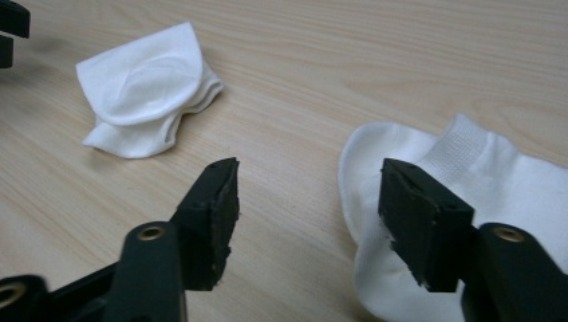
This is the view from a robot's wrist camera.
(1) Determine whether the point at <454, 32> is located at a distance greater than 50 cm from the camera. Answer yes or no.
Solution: No
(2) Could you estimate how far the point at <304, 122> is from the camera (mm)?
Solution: 178 mm
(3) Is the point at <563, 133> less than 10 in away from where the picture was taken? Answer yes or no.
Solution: Yes
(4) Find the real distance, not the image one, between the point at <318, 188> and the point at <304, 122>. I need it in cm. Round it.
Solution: 5 cm
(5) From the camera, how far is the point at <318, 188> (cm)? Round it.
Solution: 15 cm
